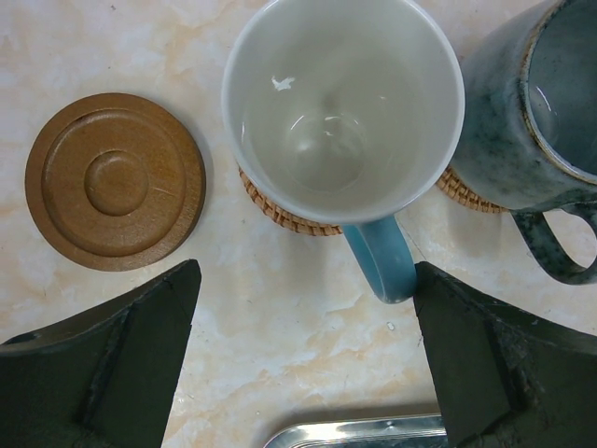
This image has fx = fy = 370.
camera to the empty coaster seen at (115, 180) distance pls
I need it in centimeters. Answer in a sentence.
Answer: Its depth is about 22.6cm.
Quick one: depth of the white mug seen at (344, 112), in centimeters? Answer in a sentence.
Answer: I'd say 20.7cm.
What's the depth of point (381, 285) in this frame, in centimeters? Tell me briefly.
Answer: Around 14.1cm.
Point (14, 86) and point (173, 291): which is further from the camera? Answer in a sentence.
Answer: It would be point (14, 86).
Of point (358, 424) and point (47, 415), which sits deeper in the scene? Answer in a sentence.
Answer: It's point (358, 424).
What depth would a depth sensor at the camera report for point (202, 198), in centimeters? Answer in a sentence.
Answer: Its depth is about 22.8cm.
